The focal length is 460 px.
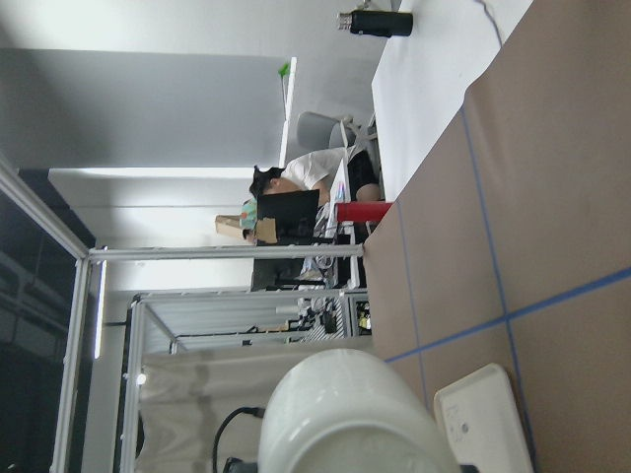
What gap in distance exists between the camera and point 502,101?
72.6 cm

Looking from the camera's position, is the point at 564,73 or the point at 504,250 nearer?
the point at 564,73

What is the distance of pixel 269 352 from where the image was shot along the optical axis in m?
2.009

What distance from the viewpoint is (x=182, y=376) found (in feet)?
6.316

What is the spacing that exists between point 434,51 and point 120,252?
1.125 meters

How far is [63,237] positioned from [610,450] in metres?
1.304

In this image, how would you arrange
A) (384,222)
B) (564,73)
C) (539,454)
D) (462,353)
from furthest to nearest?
1. (384,222)
2. (462,353)
3. (539,454)
4. (564,73)

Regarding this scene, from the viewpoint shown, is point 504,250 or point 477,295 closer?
point 504,250

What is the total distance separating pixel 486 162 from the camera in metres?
0.778

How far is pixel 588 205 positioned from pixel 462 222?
0.324 metres

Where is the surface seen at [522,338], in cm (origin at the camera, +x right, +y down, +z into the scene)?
(30.8, 15.5, 68.4)

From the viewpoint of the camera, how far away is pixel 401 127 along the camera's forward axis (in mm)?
1487

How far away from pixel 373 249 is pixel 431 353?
0.516m

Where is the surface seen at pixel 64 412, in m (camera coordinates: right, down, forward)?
(-0.709, 0.499, 1.278)

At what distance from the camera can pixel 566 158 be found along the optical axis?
22.94 inches

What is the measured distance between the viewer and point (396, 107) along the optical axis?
60.58 inches

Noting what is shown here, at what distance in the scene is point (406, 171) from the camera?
1.451 m

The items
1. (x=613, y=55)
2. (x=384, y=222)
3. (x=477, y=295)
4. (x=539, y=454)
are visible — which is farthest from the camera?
(x=384, y=222)

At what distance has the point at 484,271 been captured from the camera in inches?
31.03

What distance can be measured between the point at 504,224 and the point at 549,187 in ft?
0.396

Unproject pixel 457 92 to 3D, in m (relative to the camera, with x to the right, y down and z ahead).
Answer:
(0.341, -0.345, 1.101)

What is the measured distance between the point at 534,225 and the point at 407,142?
83.6 centimetres

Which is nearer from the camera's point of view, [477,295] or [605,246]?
[605,246]
